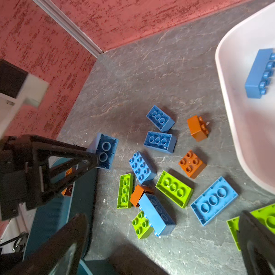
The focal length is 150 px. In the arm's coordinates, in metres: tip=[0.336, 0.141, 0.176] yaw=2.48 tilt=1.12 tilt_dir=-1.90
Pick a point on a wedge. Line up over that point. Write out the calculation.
Wedge: at (105, 152)
Going straight down, the gripper lands at: (226, 228)
Gap right in the picture ~ -0.132 m
Gap up in the picture ~ 0.096 m
Picture right, in the arm's axes = (cos(yaw), sin(yaw)) = (cos(2.48), sin(2.48)) = (-0.789, 0.614)
Picture up, in the arm's axes = (-sin(yaw), cos(yaw)) = (-0.614, -0.789)
Move = gap right * picture right + gap up * picture up = -0.132 * (-0.789, 0.614) + 0.096 * (-0.614, -0.789) = (0.045, -0.157) m
Goal = tip + move = (0.336, 0.141) + (0.045, -0.157) = (0.381, -0.016) m
Distance to move = sqrt(0.045**2 + (-0.157)**2) = 0.163 m
Lined up already (within 0.02 m)? 0.163 >= 0.02, so no
